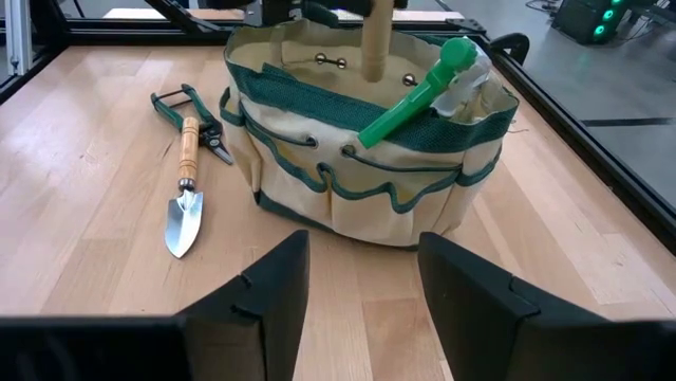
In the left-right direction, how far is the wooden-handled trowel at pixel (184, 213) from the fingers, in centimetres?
My estimate is 14.9 centimetres to the left.
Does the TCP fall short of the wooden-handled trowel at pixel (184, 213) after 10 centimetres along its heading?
Yes
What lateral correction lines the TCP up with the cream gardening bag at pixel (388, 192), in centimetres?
Around 2.4 centimetres to the right.
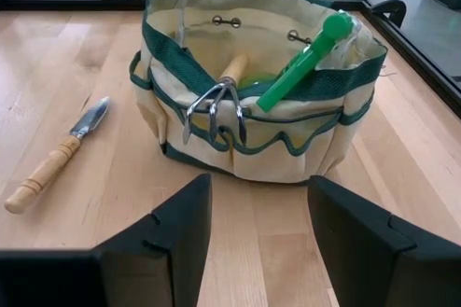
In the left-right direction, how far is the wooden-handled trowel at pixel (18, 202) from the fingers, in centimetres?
My estimate is 19.7 centimetres to the left.
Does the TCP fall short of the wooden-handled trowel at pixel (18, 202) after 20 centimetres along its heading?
No
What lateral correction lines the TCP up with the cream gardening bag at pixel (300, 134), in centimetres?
Around 3.7 centimetres to the right.
